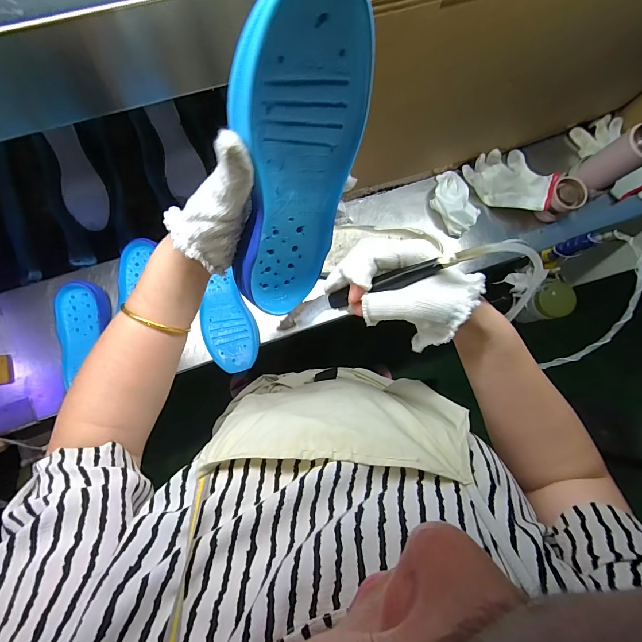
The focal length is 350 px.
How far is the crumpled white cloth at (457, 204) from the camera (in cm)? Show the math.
Edges: (436, 176), (471, 227)
Physical size across the line of sight ≈ 12.2 cm
Size in pixels = √((471 - 436)² + (227 - 176)²) = 62 px
Depth = focal length × physical size / size in pixels = 350 × 12.2 / 62 = 68.9 cm
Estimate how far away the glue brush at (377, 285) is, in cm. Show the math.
Edges: (277, 327), (450, 264)
Physical size across the line of sight ≈ 15.9 cm
Size in pixels = √((450 - 277)² + (327 - 264)²) = 184 px
Depth = focal length × physical size / size in pixels = 350 × 15.9 / 184 = 30.2 cm
